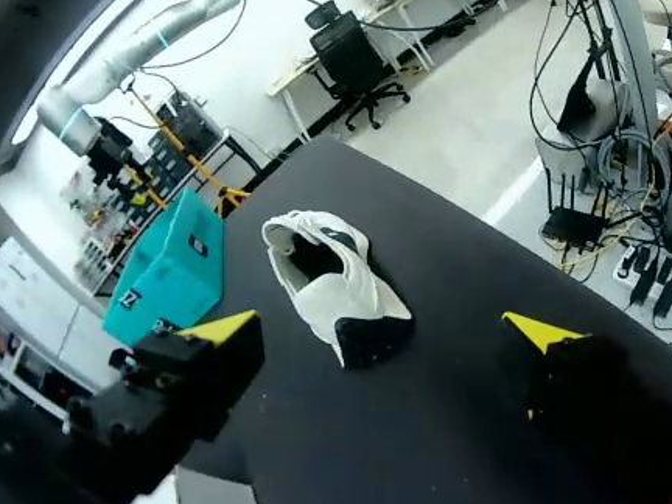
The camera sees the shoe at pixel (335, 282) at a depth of 0.9ft.
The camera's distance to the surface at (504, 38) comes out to 7.3ft.
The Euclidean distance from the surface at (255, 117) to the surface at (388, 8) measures 5.7ft.
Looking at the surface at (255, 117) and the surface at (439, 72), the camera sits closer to the surface at (439, 72).
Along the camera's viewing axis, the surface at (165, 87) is 8.4ft out.
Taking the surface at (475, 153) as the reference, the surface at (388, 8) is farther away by 2.7ft.
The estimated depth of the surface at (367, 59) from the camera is 7.7ft.
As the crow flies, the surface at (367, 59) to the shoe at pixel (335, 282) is 8.5ft.
